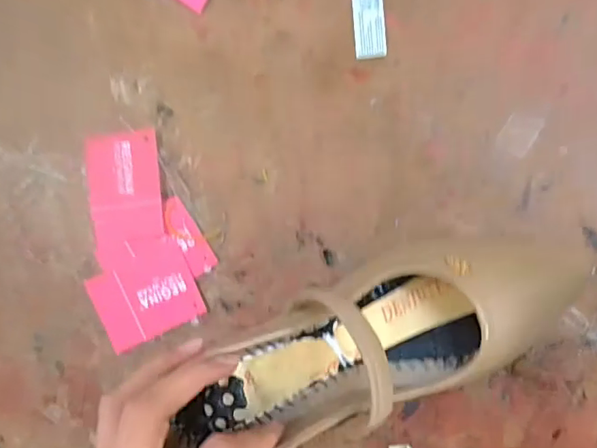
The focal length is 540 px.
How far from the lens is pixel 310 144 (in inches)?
14.45

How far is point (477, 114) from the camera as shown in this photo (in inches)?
13.52

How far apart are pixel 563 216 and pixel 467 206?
60 mm

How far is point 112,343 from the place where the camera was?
1.281 ft

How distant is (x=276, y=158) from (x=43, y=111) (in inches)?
6.74

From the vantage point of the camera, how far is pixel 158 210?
1.271ft

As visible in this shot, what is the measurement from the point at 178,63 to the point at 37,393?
10.01 inches

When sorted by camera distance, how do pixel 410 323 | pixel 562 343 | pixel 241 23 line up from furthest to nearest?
pixel 241 23 > pixel 562 343 > pixel 410 323

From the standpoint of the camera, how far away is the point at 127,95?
1.303 feet

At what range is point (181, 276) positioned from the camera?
0.383 metres

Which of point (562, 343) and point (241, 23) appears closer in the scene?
point (562, 343)

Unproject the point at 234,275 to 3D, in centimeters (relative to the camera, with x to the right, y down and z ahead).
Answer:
(-4.2, 3.5, 37.6)

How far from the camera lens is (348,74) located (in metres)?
0.362

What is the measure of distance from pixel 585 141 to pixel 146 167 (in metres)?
0.290

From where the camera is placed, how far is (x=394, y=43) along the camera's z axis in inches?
14.04

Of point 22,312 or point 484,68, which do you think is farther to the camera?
point 22,312

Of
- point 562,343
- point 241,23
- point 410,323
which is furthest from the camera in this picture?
point 241,23

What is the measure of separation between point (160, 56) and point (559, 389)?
1.144 ft

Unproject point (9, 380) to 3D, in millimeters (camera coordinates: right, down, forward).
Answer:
(-207, 113, 414)

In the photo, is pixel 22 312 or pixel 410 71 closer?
pixel 410 71

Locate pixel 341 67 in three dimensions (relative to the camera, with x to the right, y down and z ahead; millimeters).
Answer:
(29, -103, 363)

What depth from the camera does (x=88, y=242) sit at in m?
0.399

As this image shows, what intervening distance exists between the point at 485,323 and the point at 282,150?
184 millimetres
